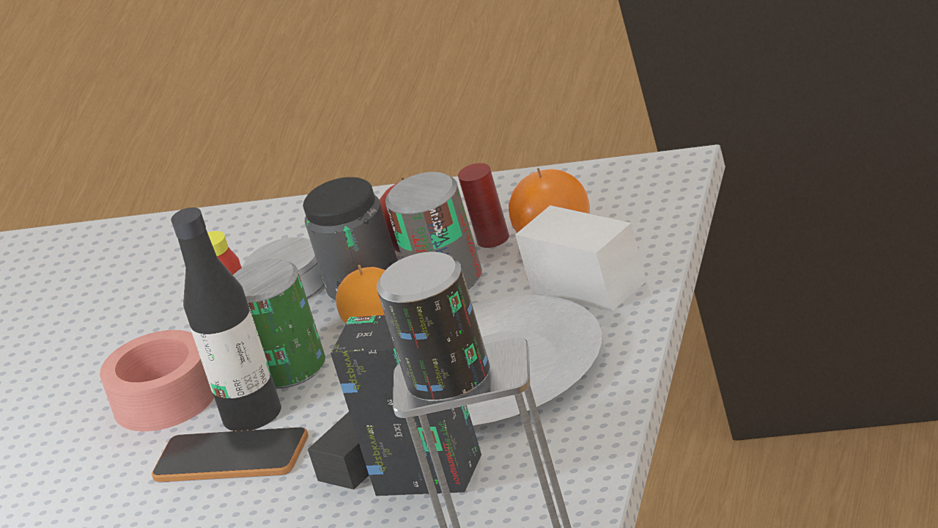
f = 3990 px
**Question:** How distant is the can at (283, 320) from the jar at (346, 229) in cm? Roughly is fine.
**Answer:** 14 centimetres

**Question:** Estimate the distance from the camera to pixel (442, 405). In cm, please. Roughly is fine.
**Answer:** 341 centimetres

**Question:** Need the closer of pixel (50, 149) and the can at (283, 320) to the camera.
**Answer:** the can at (283, 320)

**Question:** what depth is the jar at (346, 229) at
In cm, please. Roughly is fine.
**Answer:** 399 centimetres

**Question:** The bottle at (224, 331) is how far from pixel (381, 446) in cm? Roughly is fine.
**Answer:** 23 centimetres

